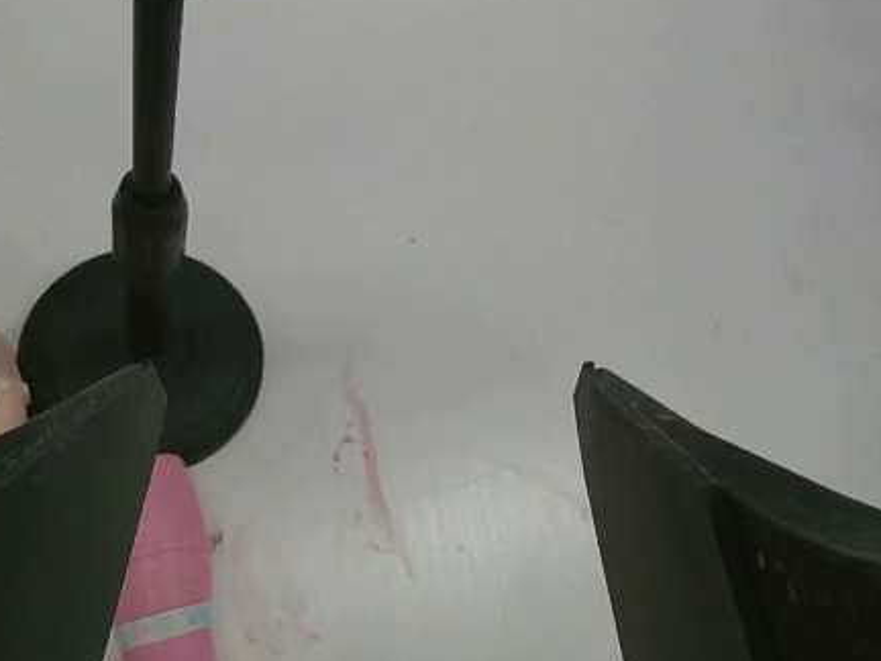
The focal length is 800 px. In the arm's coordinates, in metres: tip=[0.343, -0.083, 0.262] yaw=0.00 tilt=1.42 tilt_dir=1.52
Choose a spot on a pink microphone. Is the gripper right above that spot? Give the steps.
Pink microphone: pixel (166, 637)
Spot straight below the gripper: (223, 598)
Error right in the image ≈ -0.023 m
Error up in the image ≈ -0.021 m
Image right, in the arm's axes = (cos(yaw), sin(yaw)) = (cos(0.00), sin(0.00)) = (1.000, 0.000)
Image up, in the arm's axes = (-sin(yaw), cos(yaw)) = (0.000, 1.000)
Move = error right × image right + error up × image up = -0.023 × (1.000, 0.000) + (-0.021) × (0.000, 1.000) = (-0.023, -0.021) m
Target = tip + move = (0.343, -0.083) + (-0.023, -0.021) = (0.320, -0.104) m
Length of the move = √((-0.023)² + (-0.021)²) = 0.031 m
Lined up (within 0.02 m)? 0.031 ≥ 0.02, so no
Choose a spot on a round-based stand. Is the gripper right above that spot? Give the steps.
Round-based stand: pixel (72, 339)
Spot straight below the gripper: (223, 598)
Error right in the image ≈ -0.080 m
Error up in the image ≈ 0.100 m
Image right, in the arm's axes = (cos(yaw), sin(yaw)) = (cos(0.00), sin(0.00)) = (1.000, 0.000)
Image up, in the arm's axes = (-sin(yaw), cos(yaw)) = (0.000, 1.000)
Move = error right × image right + error up × image up = -0.080 × (1.000, 0.000) + 0.100 × (0.000, 1.000) = (-0.080, 0.100) m
Target = tip + move = (0.343, -0.083) + (-0.080, 0.100) = (0.263, 0.017) m
Length of the move = √((-0.080)² + 0.100²) = 0.128 m
Lined up (within 0.02 m)? 0.128 ≥ 0.02, so no
